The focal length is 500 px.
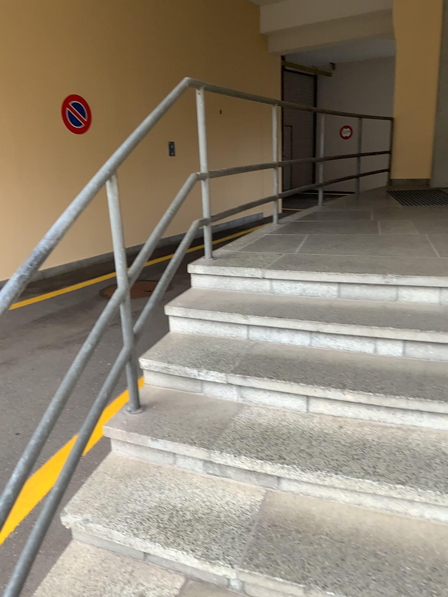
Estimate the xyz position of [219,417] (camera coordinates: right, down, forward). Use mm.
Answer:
(-15, 501, 1977)

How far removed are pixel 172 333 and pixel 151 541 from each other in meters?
1.02

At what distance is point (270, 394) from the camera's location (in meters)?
2.04

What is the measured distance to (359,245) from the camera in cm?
308

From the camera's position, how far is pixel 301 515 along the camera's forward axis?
1631 mm

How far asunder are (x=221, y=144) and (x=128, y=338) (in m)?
1.66

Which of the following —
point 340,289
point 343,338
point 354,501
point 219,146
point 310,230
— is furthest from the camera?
point 310,230

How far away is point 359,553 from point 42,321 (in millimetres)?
3714

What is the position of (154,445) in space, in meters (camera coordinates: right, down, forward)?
(-0.27, 0.59, 1.90)

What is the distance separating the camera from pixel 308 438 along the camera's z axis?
182cm

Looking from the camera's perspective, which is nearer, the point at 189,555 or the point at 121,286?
the point at 189,555

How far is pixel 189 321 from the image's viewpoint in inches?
96.2

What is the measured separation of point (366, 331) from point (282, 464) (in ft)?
2.51

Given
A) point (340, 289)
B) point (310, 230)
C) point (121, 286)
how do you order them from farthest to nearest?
point (310, 230)
point (340, 289)
point (121, 286)

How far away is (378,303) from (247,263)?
71cm

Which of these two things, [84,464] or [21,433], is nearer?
[84,464]

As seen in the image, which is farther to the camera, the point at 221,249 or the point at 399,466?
the point at 221,249

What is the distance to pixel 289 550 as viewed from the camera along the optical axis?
1508mm

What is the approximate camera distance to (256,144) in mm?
3672

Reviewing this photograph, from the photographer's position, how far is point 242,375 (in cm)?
205

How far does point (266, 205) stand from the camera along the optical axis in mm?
3746

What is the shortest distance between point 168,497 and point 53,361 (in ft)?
7.80

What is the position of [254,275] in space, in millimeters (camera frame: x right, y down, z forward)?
(163, -87, 2574)
